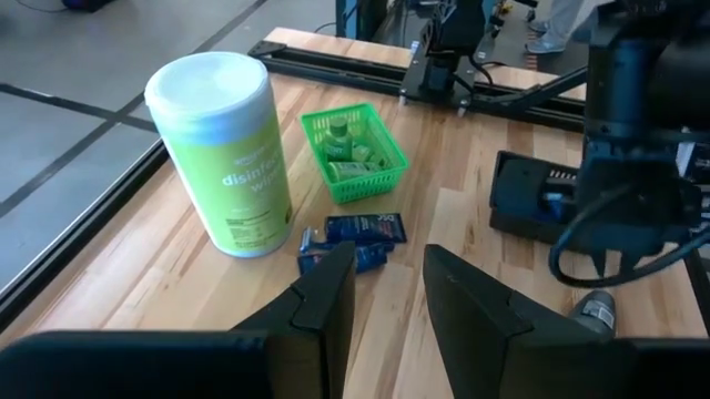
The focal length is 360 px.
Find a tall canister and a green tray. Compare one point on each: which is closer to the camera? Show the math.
Tall canister: at (208, 92), depth ≈ 29.9 cm
Green tray: at (368, 131), depth ≈ 56.2 cm
Compare the depths: 29.9 < 56.2
Closer: tall canister
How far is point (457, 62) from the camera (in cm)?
61.5
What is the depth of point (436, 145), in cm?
58.6
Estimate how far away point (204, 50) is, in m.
2.545
